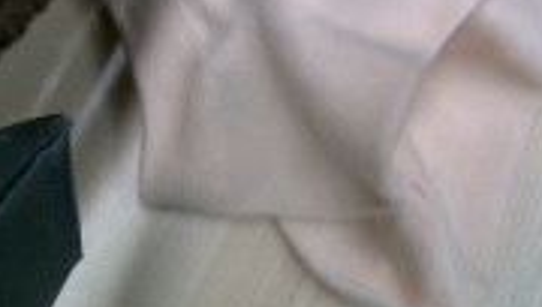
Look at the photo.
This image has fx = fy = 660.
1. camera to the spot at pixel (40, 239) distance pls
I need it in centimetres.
8.5
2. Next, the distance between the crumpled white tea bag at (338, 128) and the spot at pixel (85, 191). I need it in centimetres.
Not in this picture.
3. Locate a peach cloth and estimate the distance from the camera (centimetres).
(329, 43), 13.7 cm
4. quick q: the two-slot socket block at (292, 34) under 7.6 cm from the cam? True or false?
Not in frame.
